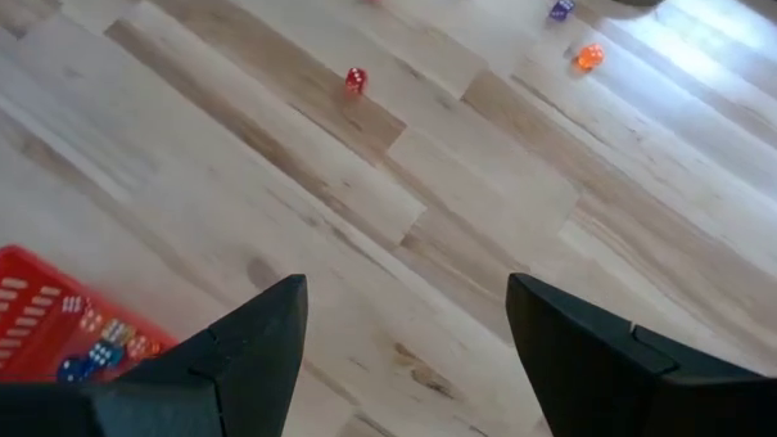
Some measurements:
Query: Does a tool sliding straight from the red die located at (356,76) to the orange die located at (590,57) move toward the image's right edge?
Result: yes
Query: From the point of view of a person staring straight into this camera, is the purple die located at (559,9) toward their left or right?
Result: left
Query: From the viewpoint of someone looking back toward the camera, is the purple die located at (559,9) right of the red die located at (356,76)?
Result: no
